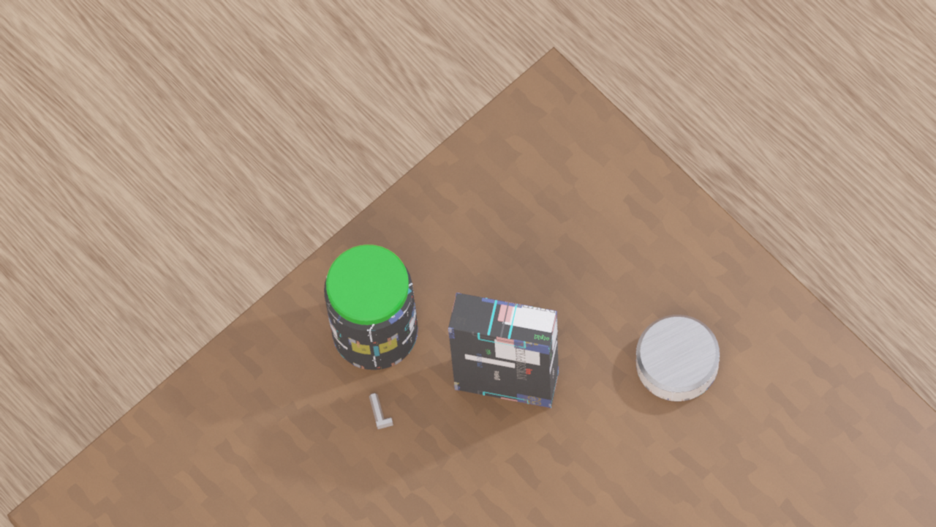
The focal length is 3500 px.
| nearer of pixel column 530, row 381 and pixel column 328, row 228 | pixel column 530, row 381 |
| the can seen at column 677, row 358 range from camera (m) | 3.6 |
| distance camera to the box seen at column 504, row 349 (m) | 3.5 |
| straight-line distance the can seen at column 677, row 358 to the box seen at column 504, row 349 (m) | 0.2 |
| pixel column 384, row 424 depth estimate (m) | 3.6 |
